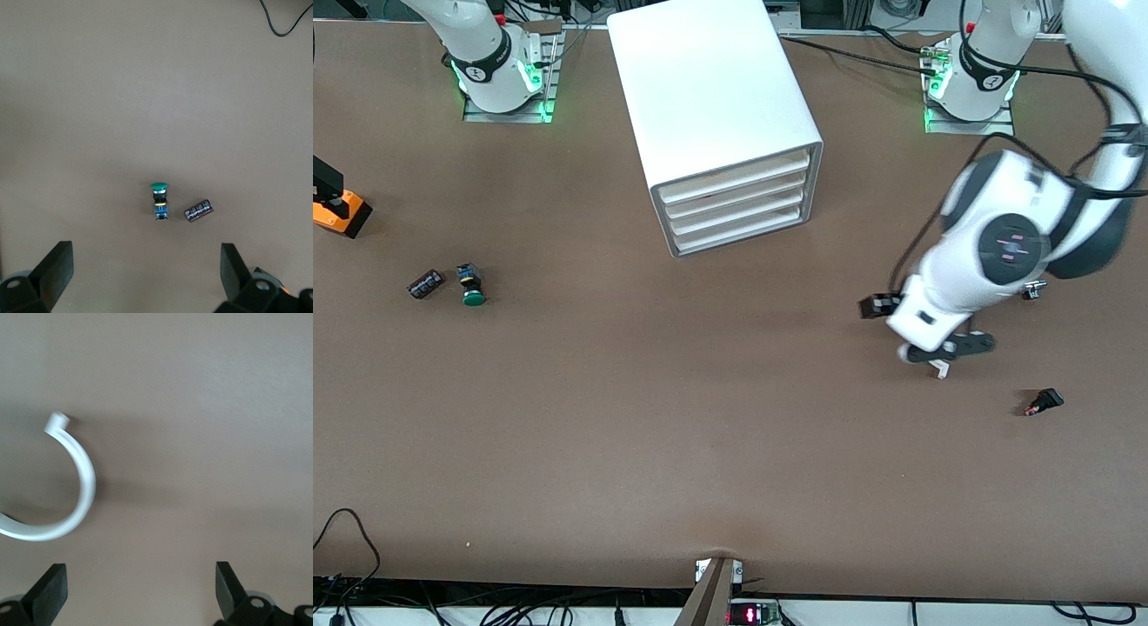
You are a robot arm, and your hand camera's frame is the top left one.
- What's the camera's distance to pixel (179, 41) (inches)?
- 21.8 in
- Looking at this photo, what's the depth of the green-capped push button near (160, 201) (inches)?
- 21.9 in
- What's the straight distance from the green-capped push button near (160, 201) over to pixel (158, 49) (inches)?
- 13.3 in
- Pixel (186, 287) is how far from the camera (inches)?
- 23.9 in
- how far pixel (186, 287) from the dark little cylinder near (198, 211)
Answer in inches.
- 8.0 in
